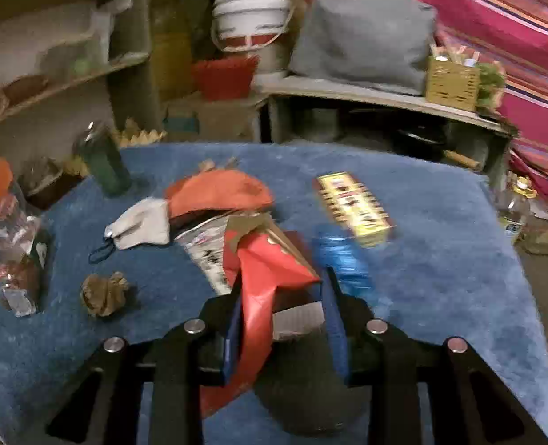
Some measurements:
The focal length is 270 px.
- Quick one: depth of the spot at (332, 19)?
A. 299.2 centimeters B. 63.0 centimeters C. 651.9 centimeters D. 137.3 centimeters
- B. 63.0 centimeters
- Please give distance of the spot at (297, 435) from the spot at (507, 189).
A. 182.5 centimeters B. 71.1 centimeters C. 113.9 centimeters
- C. 113.9 centimeters
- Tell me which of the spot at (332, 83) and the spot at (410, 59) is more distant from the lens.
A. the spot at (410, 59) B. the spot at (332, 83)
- B. the spot at (332, 83)
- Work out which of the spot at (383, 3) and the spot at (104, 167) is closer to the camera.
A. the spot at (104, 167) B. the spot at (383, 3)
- A. the spot at (104, 167)
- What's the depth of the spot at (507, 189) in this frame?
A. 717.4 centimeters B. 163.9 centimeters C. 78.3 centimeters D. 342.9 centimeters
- C. 78.3 centimeters
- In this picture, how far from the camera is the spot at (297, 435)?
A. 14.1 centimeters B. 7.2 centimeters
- A. 14.1 centimeters
